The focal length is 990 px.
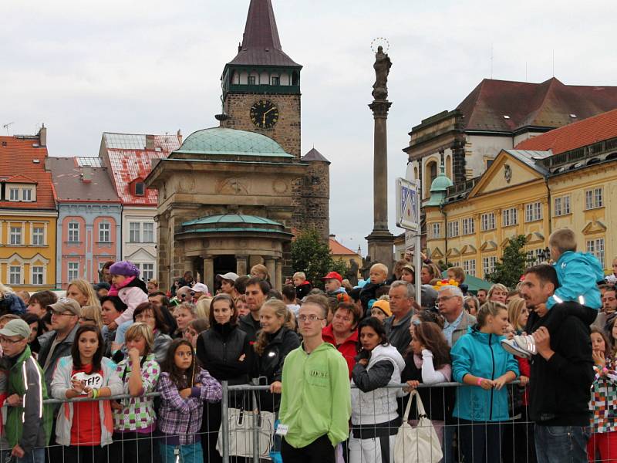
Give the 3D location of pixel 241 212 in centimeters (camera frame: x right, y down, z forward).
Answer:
(-207, -58, 3031)

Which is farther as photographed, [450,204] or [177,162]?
[450,204]

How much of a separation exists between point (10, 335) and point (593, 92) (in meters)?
75.7

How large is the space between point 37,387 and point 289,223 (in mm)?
23516

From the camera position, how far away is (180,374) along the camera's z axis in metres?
8.21

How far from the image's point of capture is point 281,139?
79312 mm

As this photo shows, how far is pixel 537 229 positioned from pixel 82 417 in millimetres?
51494

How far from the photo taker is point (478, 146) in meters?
75.6

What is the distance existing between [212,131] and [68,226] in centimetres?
3707

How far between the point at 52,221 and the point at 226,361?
6000cm

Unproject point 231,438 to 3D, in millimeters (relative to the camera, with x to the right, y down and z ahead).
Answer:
(-619, 1670, 7969)

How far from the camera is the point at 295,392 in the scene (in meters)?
6.84

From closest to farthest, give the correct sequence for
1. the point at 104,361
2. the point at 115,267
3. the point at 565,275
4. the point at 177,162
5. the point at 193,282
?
the point at 565,275 → the point at 104,361 → the point at 115,267 → the point at 193,282 → the point at 177,162

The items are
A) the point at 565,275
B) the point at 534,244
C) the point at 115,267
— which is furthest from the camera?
the point at 534,244

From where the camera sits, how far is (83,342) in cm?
801

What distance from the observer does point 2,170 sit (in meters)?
66.8

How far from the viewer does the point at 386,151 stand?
30.8m

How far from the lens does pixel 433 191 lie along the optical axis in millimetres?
71875

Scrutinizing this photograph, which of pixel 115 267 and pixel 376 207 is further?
pixel 376 207

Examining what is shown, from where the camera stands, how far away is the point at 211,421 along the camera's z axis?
27.8 feet

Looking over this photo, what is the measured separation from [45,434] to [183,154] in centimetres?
2346

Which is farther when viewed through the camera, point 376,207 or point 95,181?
point 95,181

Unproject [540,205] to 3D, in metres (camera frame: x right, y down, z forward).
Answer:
(13.32, -1.48, 56.78)
